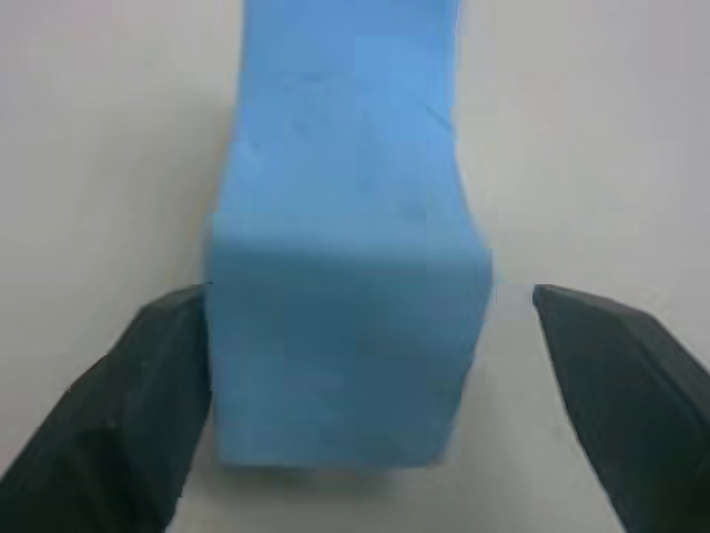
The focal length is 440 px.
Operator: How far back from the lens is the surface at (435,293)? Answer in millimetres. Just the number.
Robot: 71
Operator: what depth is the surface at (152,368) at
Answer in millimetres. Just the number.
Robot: 64
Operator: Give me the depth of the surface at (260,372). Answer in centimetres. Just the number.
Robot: 7.6
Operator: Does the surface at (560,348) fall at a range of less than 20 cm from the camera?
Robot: yes
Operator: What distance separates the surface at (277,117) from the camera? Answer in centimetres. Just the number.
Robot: 8.5
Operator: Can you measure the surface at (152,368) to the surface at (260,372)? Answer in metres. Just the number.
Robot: 0.019
